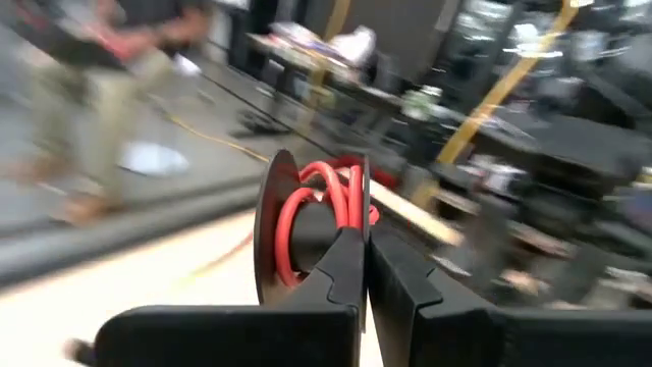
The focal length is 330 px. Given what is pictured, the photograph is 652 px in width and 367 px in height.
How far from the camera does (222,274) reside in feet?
1.471

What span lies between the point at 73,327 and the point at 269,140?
300.2cm

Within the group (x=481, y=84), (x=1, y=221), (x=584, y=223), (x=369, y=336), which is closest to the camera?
(x=584, y=223)

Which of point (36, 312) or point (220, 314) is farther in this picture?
point (36, 312)

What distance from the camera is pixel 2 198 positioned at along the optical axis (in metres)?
1.564

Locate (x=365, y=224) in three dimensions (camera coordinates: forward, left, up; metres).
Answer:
(0.103, -0.011, -0.012)

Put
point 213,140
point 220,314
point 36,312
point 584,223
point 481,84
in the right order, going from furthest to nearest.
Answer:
point 213,140 → point 481,84 → point 36,312 → point 584,223 → point 220,314

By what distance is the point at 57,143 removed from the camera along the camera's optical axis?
1.659 meters

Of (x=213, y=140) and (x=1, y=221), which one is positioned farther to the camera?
(x=213, y=140)

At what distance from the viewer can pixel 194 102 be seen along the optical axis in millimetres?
3511

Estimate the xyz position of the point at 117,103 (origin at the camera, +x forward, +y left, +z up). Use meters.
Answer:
(1.508, 0.975, 0.384)

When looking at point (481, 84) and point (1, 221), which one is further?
point (1, 221)

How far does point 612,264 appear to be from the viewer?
216 millimetres

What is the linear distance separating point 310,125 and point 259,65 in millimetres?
1284

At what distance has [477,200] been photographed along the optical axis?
0.864ft

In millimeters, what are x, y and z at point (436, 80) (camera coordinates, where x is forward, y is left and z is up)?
(3135, -1024, 1018)

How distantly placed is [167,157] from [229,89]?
2136mm

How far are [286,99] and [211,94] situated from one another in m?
0.916

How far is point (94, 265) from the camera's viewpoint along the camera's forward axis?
397 mm

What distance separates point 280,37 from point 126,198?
156.5 centimetres

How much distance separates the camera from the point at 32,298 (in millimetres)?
341

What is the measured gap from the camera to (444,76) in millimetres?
3090

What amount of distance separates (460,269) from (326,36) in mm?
3545
